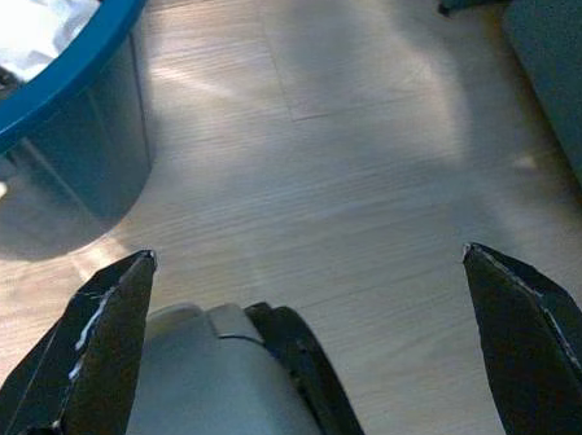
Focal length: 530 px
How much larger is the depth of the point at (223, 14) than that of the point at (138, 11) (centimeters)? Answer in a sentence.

From the camera, the point at (223, 14) is more distant than the point at (138, 11) by 35.0 cm.

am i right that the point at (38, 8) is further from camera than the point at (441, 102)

No.

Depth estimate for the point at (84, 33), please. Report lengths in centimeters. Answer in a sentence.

The point at (84, 33) sits 23.2 cm from the camera.

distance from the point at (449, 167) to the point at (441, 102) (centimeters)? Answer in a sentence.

The point at (441, 102) lies at a distance from the point at (449, 167) of about 7.9 cm.

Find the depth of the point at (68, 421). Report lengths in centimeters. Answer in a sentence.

Seen from the camera, the point at (68, 421) lies at a depth of 6.8 cm.

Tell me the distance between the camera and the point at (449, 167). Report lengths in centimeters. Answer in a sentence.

The range from the camera to the point at (449, 167) is 58.6 cm.

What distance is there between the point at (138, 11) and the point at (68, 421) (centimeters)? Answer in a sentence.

The point at (68, 421) lies at a distance from the point at (138, 11) of about 22.4 cm.

